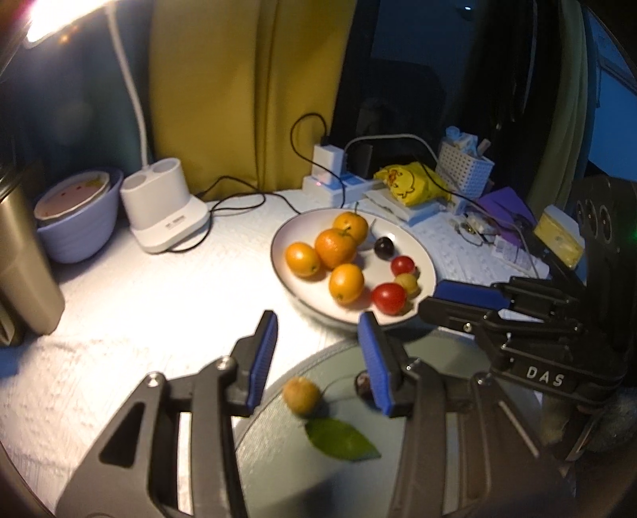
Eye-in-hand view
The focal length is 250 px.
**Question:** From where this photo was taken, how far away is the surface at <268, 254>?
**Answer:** 0.277 m

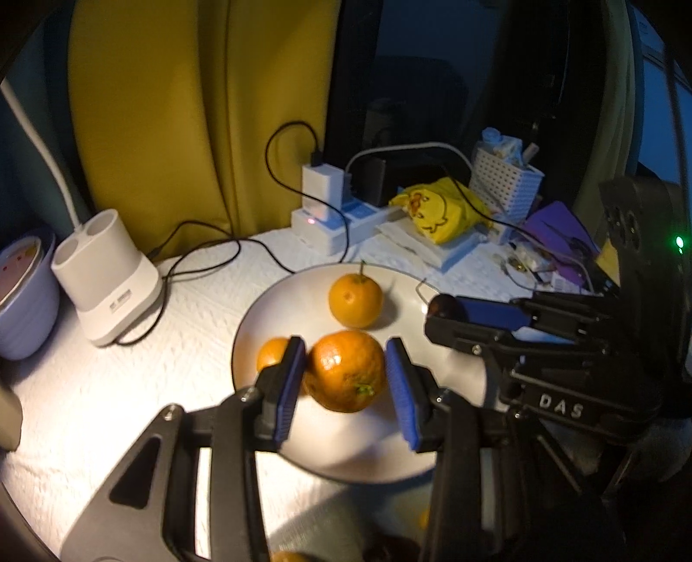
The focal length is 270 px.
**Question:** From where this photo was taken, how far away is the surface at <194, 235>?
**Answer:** 0.278 m

